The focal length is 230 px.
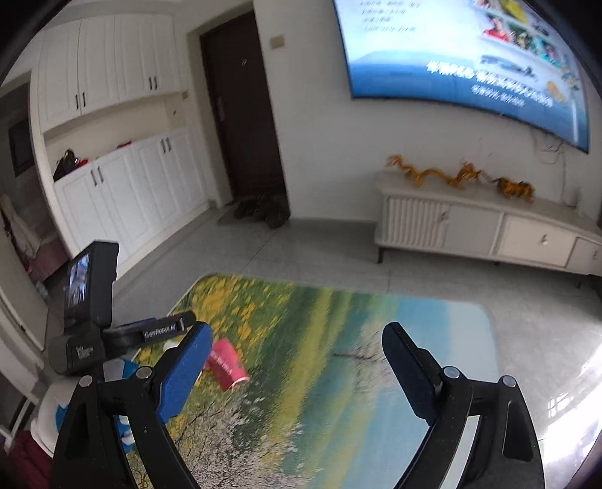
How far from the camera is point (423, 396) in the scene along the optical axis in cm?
6.5

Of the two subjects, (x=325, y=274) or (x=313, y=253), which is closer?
(x=325, y=274)

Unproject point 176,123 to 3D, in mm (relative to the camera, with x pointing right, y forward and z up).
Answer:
(-1219, 1797, 1398)

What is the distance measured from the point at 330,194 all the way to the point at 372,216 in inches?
11.15

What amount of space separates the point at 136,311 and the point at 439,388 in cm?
153.8

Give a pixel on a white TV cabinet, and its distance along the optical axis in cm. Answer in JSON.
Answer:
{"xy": [489, 233], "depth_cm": 79.9}

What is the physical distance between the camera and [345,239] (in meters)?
1.39

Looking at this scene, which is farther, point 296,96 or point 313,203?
point 313,203

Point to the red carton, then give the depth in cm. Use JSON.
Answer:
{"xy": [225, 363], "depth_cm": 26.9}

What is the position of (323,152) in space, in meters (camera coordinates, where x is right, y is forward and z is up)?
(0.148, 1.194, 0.612)

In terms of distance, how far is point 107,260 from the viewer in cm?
15.1

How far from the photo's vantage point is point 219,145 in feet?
6.69

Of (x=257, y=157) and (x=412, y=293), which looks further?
(x=257, y=157)

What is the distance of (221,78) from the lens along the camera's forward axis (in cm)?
162.5

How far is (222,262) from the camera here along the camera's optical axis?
4.655 feet

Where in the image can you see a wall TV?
(462, 60)

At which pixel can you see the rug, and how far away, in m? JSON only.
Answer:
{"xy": [338, 338], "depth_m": 0.313}

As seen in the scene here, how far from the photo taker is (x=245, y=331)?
1.143 ft

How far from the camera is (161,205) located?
1.74m

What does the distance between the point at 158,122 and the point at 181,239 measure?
1.25 meters

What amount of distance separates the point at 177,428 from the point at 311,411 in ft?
0.60
